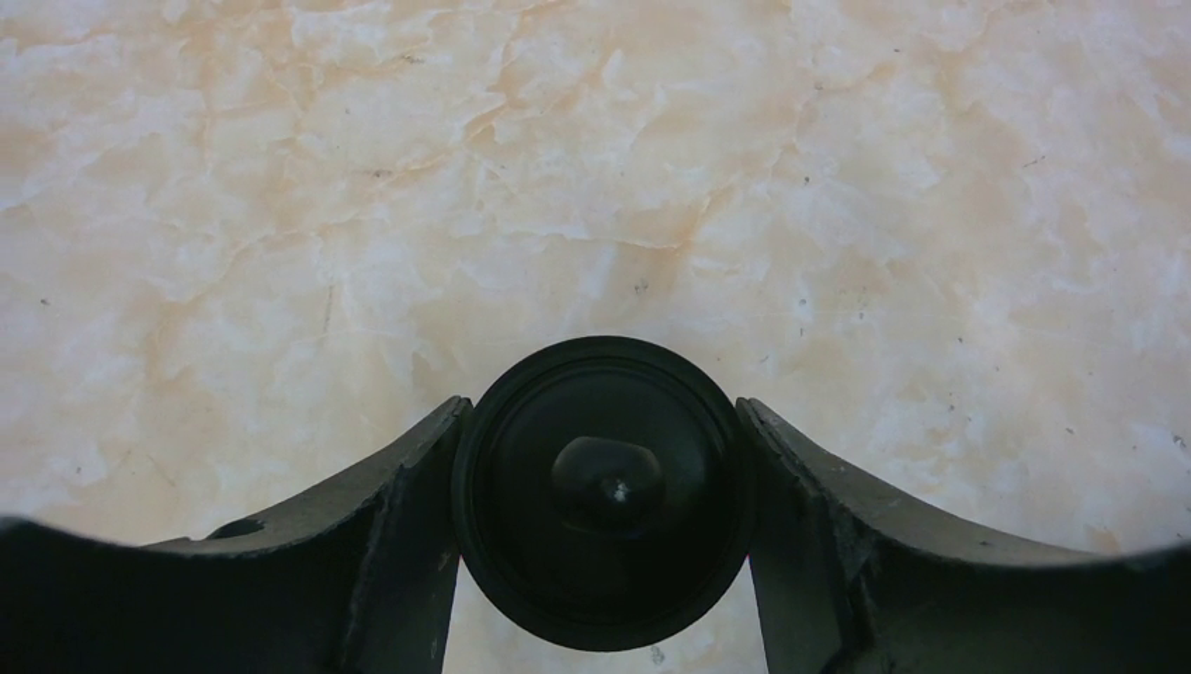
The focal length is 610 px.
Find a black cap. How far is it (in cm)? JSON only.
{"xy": [601, 490], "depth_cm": 10.7}
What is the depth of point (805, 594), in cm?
9.5
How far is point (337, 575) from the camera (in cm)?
6.8
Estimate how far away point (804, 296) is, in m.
0.247
